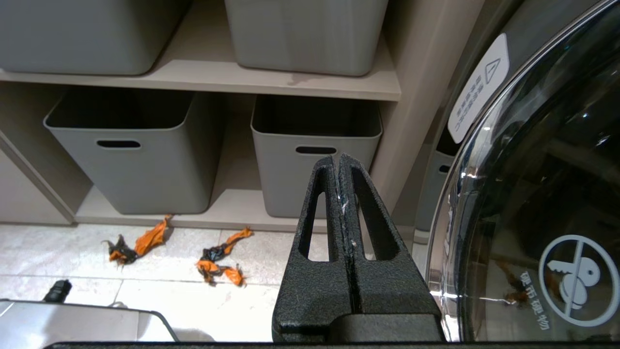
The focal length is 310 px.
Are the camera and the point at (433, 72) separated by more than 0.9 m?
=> No.
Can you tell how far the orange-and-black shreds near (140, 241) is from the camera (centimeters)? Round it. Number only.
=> 78
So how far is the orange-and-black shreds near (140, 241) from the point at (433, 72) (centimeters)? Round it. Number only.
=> 75
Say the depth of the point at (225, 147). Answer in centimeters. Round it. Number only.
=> 99
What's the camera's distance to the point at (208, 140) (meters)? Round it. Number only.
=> 0.80
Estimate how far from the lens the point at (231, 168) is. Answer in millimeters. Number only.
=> 941
